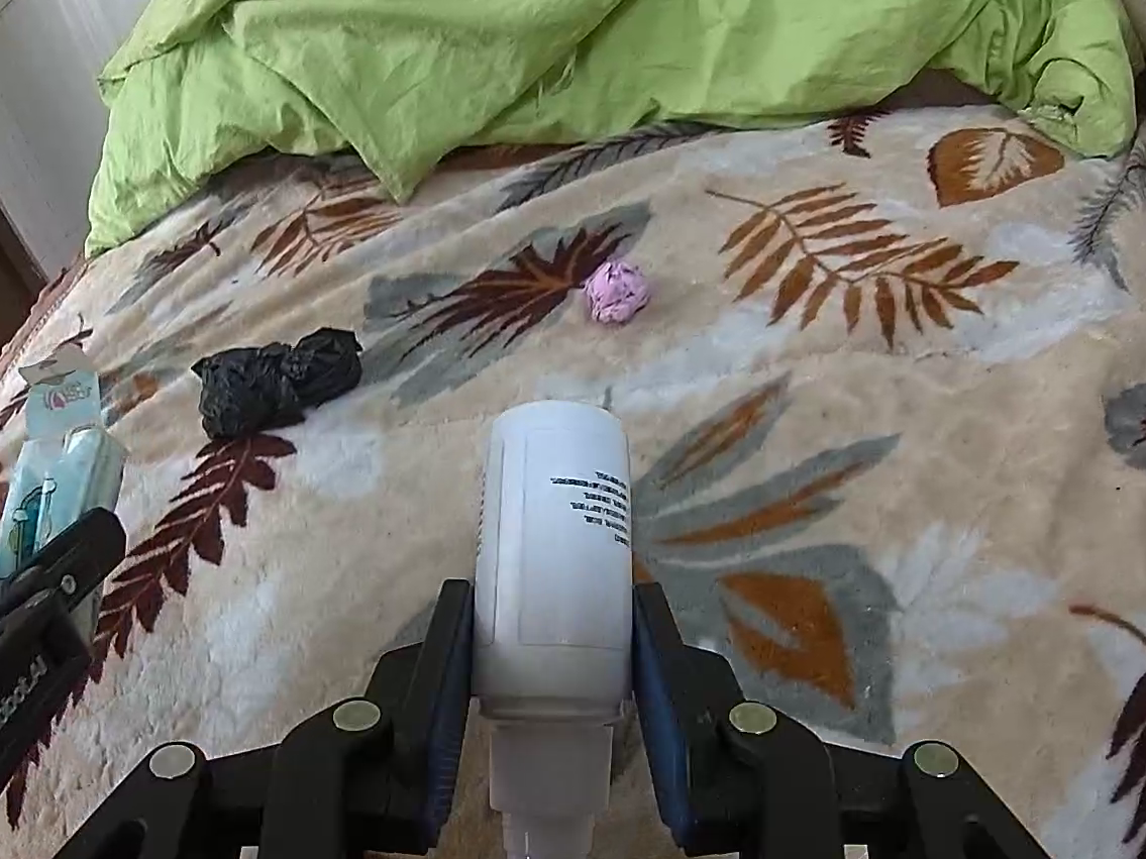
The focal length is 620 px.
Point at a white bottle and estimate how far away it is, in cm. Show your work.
Position in the image: (554, 528)
Opposite edges: (474, 658), (628, 660)
Span in pixels = √((628 - 474)² + (660 - 658)²) = 154 px
Real span ≈ 2.7 cm
Depth = focal length × real span / span in pixels = 620 × 2.7 / 154 = 10.9 cm
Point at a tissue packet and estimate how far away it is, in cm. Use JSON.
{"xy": [72, 463], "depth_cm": 15.3}
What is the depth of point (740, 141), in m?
0.38
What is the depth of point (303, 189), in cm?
46.6
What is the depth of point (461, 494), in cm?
22.3
